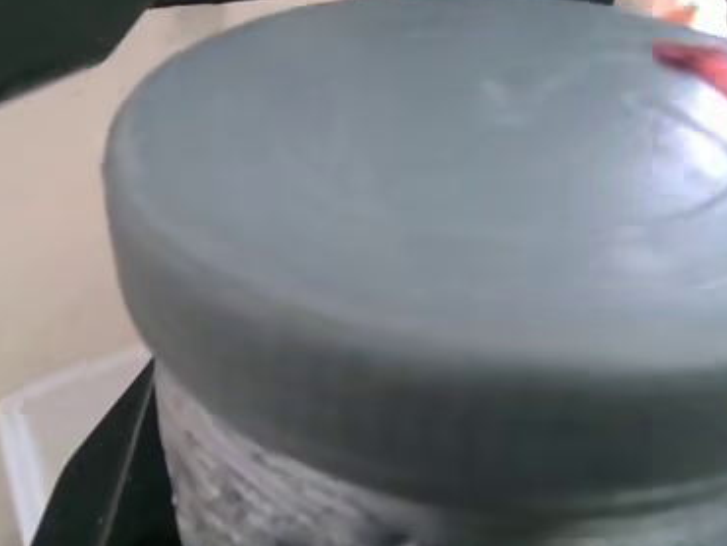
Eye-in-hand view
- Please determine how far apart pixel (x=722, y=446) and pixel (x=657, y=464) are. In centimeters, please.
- 0.4 cm.
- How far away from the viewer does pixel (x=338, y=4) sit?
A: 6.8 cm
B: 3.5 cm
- A: 6.8 cm
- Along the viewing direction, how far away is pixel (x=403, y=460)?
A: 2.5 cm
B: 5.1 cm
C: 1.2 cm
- B: 5.1 cm
